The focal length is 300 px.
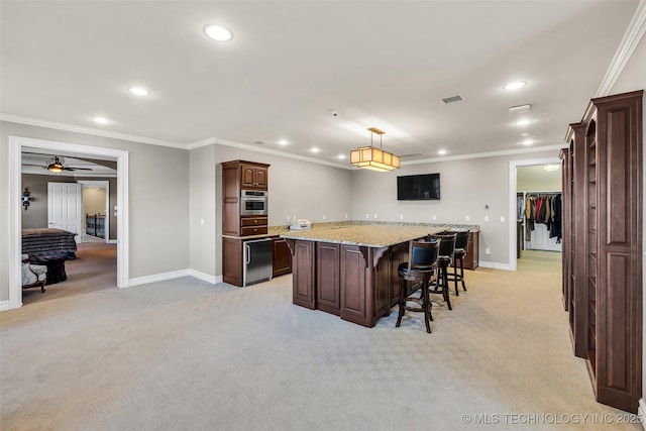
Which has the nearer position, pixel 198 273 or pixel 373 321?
pixel 373 321

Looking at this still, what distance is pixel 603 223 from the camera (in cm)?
201

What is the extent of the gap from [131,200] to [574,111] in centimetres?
670

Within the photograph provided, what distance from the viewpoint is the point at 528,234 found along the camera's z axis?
8.98 m

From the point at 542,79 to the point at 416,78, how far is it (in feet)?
4.01

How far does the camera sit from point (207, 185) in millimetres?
5465

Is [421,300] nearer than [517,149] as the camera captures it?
Yes

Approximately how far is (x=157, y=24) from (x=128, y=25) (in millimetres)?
209

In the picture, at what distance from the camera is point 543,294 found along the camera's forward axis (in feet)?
15.2

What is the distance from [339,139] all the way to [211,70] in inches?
116

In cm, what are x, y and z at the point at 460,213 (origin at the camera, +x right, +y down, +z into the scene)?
(325, -5, 699)

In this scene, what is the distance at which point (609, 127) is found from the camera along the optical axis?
1.96 meters

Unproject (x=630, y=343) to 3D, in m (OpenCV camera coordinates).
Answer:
(1.99, 0.83, 1.91)

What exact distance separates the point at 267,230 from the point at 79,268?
4356mm

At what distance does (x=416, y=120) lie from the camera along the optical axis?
13.5 feet

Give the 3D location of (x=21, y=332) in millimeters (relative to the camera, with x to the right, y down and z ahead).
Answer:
(-3306, 1285, 3248)

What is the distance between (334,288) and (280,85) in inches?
96.6

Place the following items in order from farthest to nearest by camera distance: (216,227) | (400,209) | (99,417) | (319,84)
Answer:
(400,209), (216,227), (319,84), (99,417)

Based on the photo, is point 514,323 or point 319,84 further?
point 514,323

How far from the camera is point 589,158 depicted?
268cm

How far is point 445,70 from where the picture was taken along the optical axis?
103 inches

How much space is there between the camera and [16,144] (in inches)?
157

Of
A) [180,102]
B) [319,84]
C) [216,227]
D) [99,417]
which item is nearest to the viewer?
[99,417]
